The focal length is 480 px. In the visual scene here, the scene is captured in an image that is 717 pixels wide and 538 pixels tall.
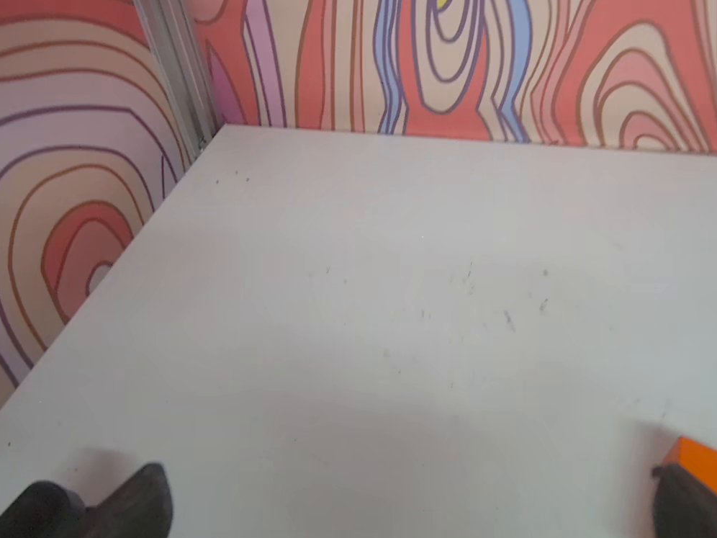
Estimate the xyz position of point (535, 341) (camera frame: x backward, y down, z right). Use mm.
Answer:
(-314, 43, 118)

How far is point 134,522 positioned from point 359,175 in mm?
381

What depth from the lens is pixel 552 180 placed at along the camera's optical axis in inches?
16.50

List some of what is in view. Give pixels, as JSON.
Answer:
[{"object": "orange block", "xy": [712, 469]}]

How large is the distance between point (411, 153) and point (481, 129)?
8.7 cm

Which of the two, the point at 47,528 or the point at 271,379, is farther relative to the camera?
the point at 271,379

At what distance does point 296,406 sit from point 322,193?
0.194m

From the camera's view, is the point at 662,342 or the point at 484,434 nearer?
the point at 484,434

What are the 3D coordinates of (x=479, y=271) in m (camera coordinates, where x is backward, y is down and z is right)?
(-0.359, 0.001, 0.093)

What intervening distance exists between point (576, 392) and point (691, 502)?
223mm

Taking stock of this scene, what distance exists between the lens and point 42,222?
15.44 inches

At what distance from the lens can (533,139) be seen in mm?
485

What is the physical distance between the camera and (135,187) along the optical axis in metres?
0.485

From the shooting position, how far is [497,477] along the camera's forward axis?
0.864ft

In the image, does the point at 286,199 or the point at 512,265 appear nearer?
the point at 512,265

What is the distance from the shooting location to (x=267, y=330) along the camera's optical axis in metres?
0.345

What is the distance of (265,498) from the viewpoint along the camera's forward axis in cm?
27.3

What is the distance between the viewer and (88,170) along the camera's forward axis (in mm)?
428
